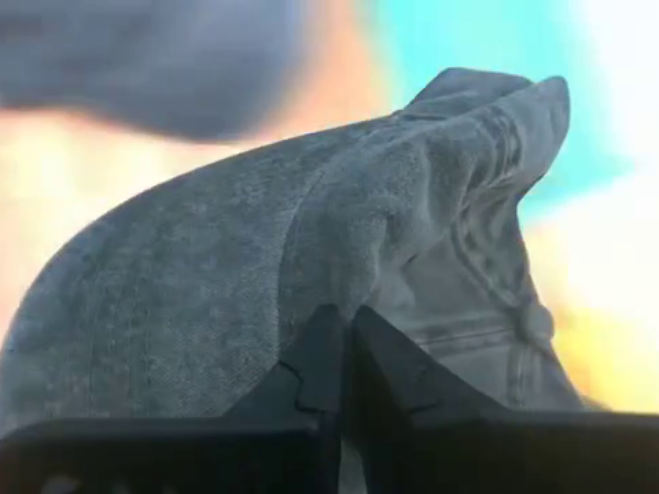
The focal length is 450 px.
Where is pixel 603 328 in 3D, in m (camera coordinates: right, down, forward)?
(0.222, 0.066, 0.372)

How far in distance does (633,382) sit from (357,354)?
1.269ft

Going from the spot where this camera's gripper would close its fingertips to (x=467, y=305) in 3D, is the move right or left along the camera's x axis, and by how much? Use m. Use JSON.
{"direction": "right", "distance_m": 0.046}

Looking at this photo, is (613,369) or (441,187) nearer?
(441,187)

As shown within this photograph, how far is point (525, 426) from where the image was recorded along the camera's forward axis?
38mm

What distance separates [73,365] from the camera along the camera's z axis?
0.387ft

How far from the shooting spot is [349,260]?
125 millimetres

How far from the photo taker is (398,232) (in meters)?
0.135

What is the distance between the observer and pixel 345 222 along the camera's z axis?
12.8 centimetres

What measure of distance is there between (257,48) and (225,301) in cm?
22.7

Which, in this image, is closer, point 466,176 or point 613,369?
point 466,176

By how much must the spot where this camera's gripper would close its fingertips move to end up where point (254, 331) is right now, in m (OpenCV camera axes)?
(-0.025, 0.005, 0.015)

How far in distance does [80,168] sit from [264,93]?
0.131 metres

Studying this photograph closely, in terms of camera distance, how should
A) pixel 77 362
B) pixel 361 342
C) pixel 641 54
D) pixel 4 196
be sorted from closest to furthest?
pixel 361 342 < pixel 77 362 < pixel 4 196 < pixel 641 54

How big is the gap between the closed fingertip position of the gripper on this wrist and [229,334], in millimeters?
35

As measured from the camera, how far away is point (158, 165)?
0.288 meters

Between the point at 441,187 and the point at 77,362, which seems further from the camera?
the point at 441,187

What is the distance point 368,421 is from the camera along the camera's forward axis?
8.1 cm

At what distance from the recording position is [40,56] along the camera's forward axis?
0.265m

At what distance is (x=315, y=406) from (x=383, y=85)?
32.1 centimetres

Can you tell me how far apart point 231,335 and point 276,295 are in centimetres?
1.7

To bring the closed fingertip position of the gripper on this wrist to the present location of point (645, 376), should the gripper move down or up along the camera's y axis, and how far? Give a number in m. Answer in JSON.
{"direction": "down", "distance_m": 0.088}

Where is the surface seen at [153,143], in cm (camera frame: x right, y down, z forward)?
(-11.7, -6.9, 28.7)

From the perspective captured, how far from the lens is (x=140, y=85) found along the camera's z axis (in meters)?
0.277

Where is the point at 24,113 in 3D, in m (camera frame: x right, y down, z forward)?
(-0.195, -0.086, 0.271)

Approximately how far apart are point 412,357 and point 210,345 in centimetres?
6.5

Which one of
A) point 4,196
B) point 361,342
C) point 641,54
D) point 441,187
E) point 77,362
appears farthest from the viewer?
point 641,54
